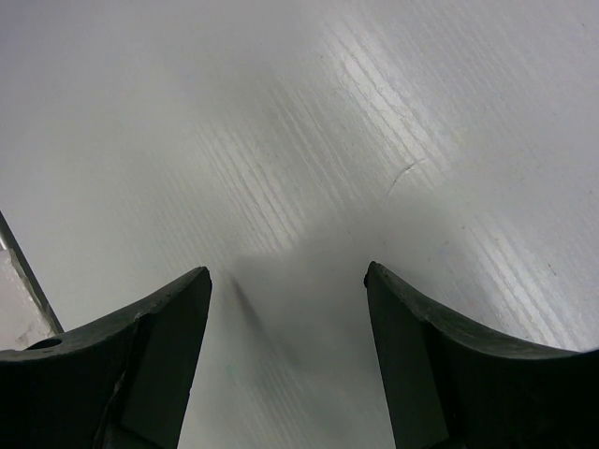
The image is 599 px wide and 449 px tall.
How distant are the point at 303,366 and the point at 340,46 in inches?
5.14

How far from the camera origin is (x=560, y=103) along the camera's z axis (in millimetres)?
124

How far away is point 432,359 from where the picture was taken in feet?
0.255

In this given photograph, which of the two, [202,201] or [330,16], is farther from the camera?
[202,201]

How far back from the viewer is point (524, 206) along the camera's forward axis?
130 millimetres

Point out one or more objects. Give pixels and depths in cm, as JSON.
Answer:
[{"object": "faint scratch", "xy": [406, 170], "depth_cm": 13.9}]

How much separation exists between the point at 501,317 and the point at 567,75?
3.41 inches

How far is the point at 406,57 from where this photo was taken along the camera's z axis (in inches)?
5.37

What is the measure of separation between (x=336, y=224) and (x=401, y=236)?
0.026 m

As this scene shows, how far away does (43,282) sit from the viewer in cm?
19.2

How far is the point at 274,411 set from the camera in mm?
161

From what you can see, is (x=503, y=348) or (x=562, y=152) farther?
(x=562, y=152)

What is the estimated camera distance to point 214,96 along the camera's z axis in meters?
0.158

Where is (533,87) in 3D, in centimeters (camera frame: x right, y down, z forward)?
(8.0, -4.8, 12.6)

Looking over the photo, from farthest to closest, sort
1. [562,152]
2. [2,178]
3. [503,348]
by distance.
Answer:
[2,178] → [562,152] → [503,348]

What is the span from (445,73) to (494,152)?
0.034 m

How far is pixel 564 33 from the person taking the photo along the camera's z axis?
123mm

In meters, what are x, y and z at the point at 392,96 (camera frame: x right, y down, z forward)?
(0.034, -0.049, 0.139)
